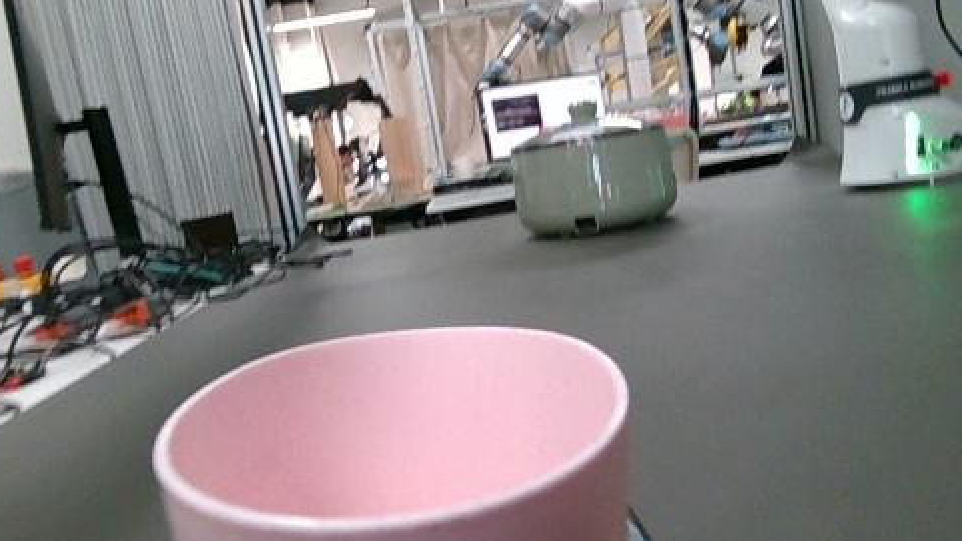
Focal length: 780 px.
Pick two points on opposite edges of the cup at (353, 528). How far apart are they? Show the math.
True span ≈ 5.9 cm
Opposite edges: (170, 528), (623, 528)
Span in the image = 623 - 170 = 453 px
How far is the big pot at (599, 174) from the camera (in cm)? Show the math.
True span ≈ 22.9 cm
Opposite edges: (518, 191), (670, 159)
Span in the image = √((670 - 518)² + (191 - 159)²) = 155 px
Depth = focal length · true span / span in the image = 780 · 22.9 / 155 = 115.2 cm
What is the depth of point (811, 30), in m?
1.66
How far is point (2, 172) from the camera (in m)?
2.44
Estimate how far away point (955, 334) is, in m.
0.42
